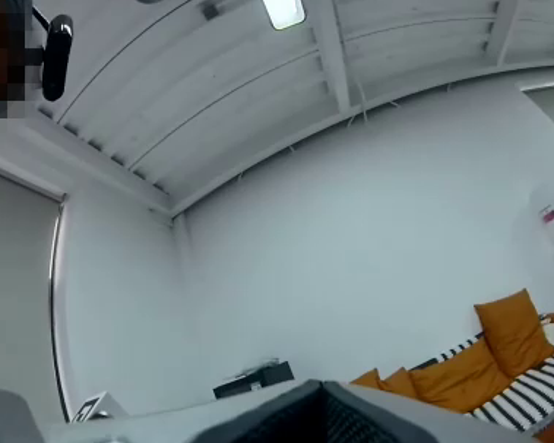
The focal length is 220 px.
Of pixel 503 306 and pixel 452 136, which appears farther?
pixel 452 136

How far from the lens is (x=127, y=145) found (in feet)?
6.256

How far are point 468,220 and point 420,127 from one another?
1069mm

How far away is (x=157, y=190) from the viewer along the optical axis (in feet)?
7.811

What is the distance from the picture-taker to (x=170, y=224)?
98.66 inches

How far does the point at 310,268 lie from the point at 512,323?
1.564m

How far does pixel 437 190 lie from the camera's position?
159.1cm

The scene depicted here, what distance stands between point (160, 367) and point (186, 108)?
6.843ft

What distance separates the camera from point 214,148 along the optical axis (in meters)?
2.285

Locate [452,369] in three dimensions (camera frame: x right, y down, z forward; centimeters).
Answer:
(105.4, 86.1, 86.5)

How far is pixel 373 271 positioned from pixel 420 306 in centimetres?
44.7

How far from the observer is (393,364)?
118.3 cm

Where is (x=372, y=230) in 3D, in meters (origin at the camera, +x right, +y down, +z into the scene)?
(0.765, 0.052, 1.684)

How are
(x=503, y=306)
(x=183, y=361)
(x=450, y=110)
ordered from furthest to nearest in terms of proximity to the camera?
(x=450, y=110) > (x=183, y=361) > (x=503, y=306)

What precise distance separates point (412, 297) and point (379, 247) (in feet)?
1.540

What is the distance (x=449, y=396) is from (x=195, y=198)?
2799 millimetres

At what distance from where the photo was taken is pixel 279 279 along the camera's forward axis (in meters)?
1.825

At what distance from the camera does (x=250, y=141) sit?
7.635ft

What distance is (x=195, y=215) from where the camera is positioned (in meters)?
2.595

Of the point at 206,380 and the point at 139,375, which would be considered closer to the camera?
the point at 139,375

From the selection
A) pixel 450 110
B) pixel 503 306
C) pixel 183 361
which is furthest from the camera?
pixel 450 110

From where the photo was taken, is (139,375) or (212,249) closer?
(139,375)

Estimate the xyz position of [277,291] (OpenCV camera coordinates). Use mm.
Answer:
(-10, 585, 1790)
